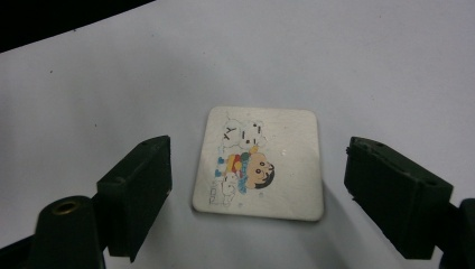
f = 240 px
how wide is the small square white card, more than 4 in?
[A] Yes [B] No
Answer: B
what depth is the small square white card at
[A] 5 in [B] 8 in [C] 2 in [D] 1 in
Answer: A
